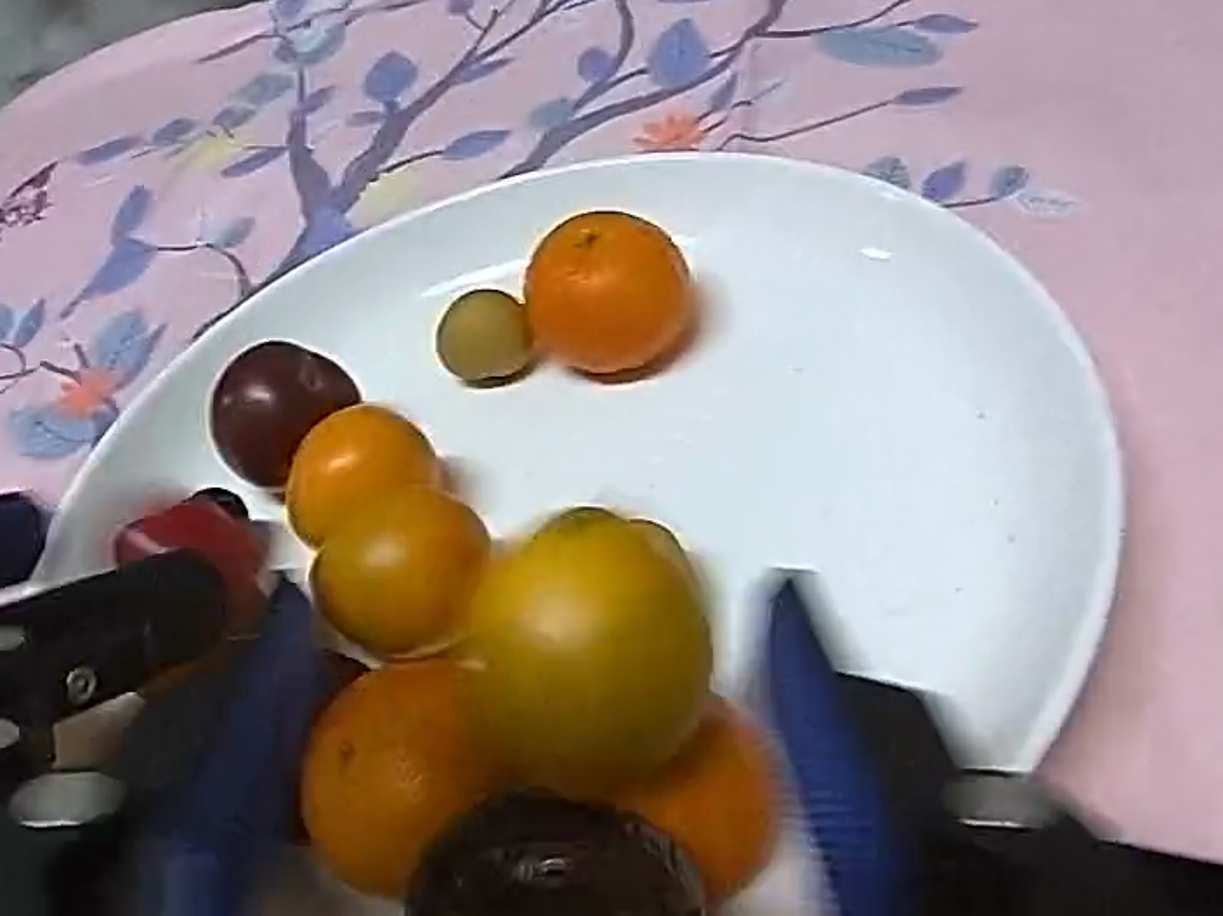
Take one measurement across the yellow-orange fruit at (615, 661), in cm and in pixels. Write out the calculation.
Real size ≈ 3.9 cm
Endpoints: (461, 619), (712, 688)
Size in the image = √((712 − 461)² + (688 − 619)²) = 260 px
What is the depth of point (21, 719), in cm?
11.5
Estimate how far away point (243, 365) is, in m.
0.275
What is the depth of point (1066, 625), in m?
0.164
